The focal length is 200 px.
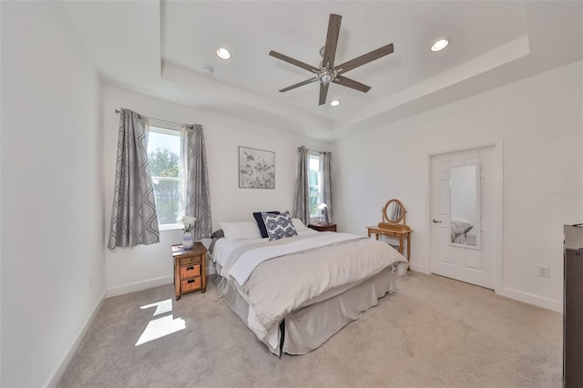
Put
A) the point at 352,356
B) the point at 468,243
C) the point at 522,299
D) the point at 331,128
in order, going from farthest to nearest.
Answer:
the point at 331,128 → the point at 468,243 → the point at 522,299 → the point at 352,356

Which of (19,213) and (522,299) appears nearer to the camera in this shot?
(19,213)

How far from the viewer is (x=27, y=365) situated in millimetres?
1109

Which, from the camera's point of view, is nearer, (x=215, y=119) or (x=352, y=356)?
(x=352, y=356)

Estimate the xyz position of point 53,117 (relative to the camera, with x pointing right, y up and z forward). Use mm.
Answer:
(-1672, 540, 1416)

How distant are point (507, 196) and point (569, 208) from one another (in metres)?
0.49

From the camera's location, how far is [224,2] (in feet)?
5.62

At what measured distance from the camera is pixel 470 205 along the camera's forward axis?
2996 millimetres

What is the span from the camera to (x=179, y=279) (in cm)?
251

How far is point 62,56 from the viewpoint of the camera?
1560mm

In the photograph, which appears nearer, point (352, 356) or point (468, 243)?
point (352, 356)

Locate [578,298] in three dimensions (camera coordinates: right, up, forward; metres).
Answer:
(1.36, -0.49, 0.96)

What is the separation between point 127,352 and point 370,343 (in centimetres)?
202

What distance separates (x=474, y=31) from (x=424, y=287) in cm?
306

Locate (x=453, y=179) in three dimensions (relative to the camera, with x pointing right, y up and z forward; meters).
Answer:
(2.54, 0.22, 3.17)

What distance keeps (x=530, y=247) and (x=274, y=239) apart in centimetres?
319

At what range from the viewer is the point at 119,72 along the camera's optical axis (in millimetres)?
2328

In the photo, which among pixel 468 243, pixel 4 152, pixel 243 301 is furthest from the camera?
pixel 468 243

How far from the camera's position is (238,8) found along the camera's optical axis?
1.77 metres

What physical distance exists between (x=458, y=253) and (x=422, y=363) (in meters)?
2.26

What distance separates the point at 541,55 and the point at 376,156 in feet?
7.61

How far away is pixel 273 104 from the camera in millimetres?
3398

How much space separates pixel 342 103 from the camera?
348 cm
